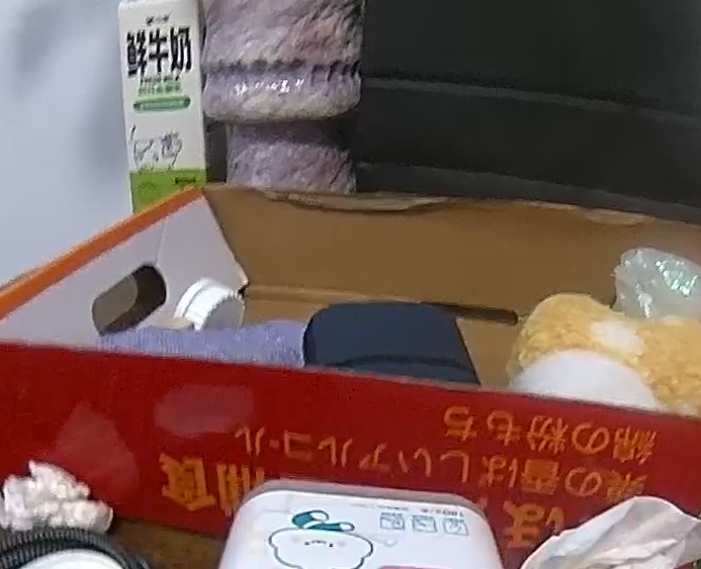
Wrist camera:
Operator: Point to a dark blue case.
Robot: (390, 337)
